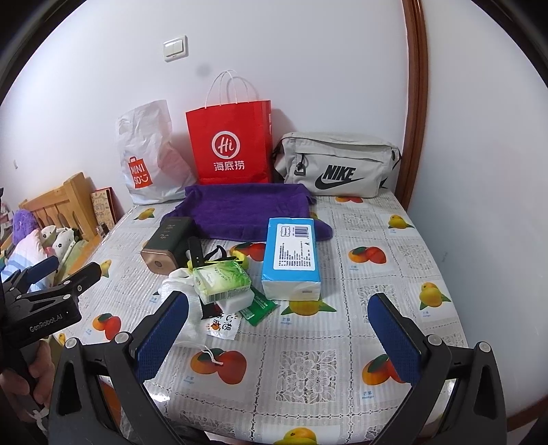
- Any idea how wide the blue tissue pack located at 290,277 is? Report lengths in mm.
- I'd estimate 87 millimeters.
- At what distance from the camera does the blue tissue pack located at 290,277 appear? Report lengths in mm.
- About 306 millimeters from the camera.
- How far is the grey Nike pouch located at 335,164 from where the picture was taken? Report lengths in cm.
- Its depth is about 55.1 centimeters.
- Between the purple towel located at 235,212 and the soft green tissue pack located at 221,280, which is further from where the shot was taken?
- The purple towel is further.
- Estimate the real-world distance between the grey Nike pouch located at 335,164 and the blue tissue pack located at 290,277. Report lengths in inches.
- They're about 15.0 inches apart.
